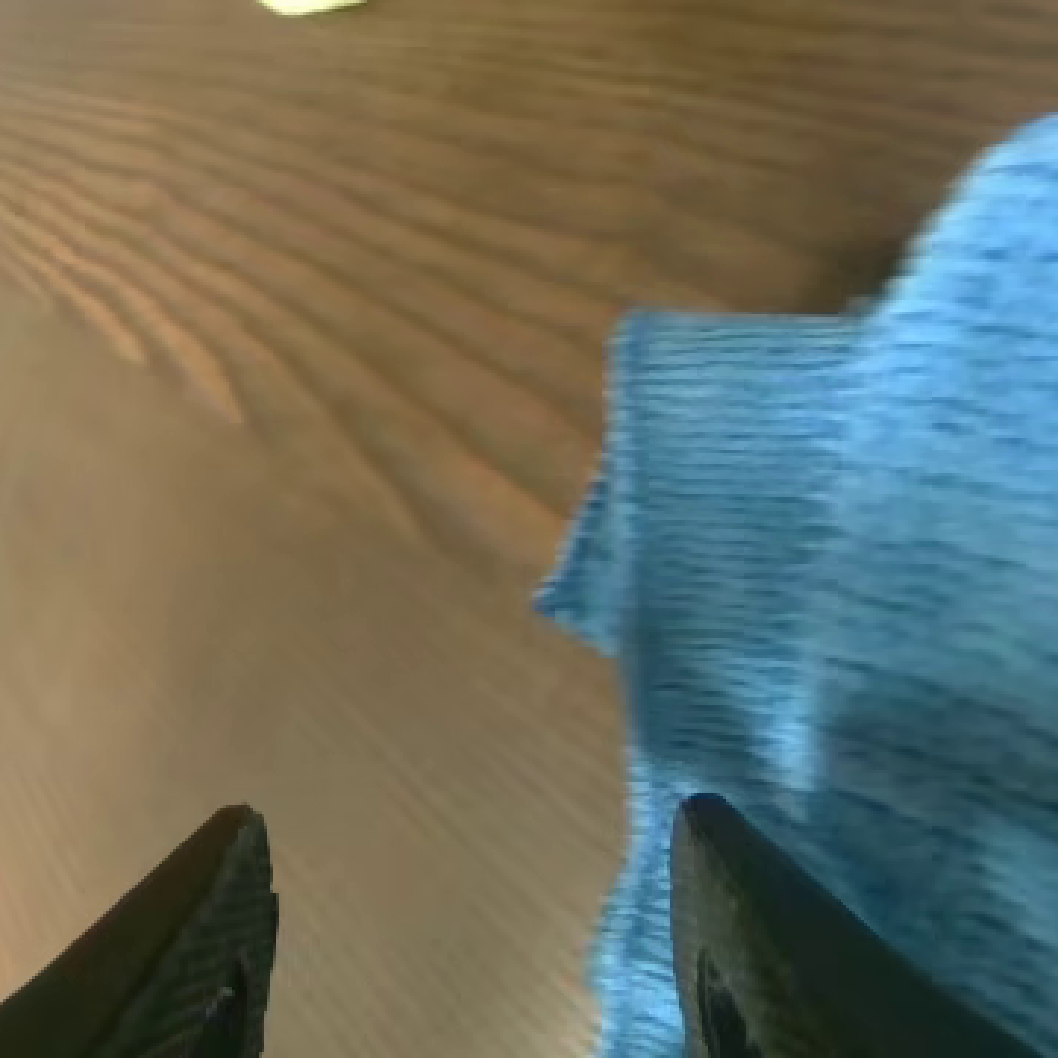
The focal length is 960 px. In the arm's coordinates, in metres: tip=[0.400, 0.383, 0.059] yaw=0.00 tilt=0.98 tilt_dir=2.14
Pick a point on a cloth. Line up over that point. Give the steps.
Cloth: at (1050, 468)
Spot straight below the gripper: (726, 874)
Offset right in the picture ≈ 0.055 m
Offset up in the picture ≈ 0.038 m
Picture right, in the arm's axes = (cos(yaw), sin(yaw)) = (cos(0.00), sin(0.00)) = (1.000, 0.000)
Picture up, in the arm's axes = (-sin(yaw), cos(yaw)) = (0.000, 1.000)
Move = offset right × picture right + offset up × picture up = 0.055 × (1.000, 0.000) + 0.038 × (0.000, 1.000) = (0.055, 0.038) m
Target = tip + move = (0.400, 0.383) + (0.055, 0.038) = (0.455, 0.421) m
Length of the move = √(0.055² + 0.038²) = 0.067 m
Lined up before the move (within 0.02 m)? 0.067 ≥ 0.02, so no
